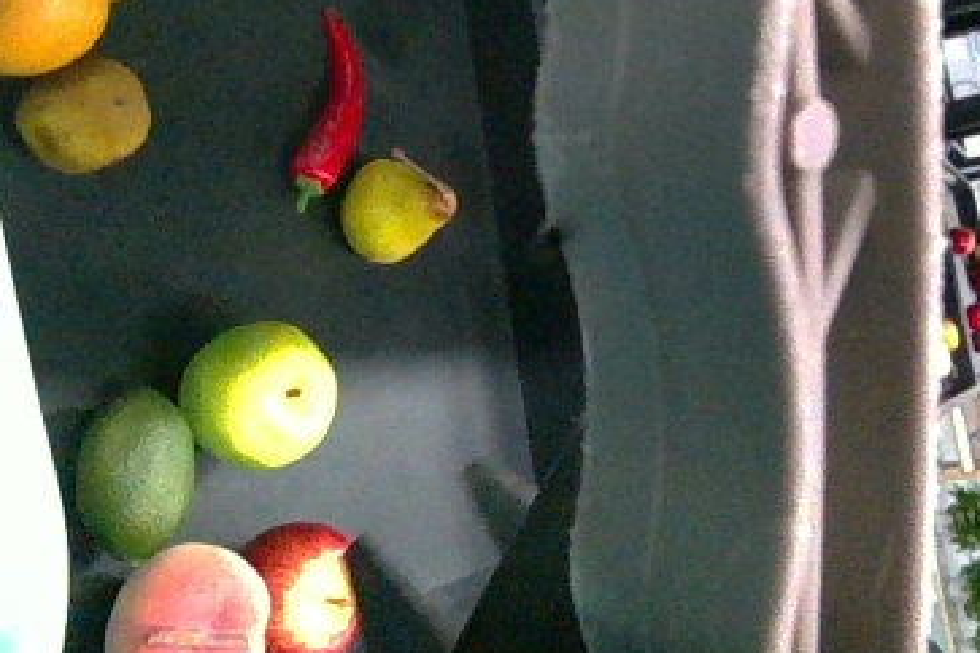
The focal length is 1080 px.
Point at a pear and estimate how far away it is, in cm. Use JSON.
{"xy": [392, 203], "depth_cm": 73.8}
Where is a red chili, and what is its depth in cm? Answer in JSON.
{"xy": [328, 149], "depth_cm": 72.7}
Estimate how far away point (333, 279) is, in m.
0.73
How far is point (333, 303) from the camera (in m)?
0.73
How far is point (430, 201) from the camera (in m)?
0.75
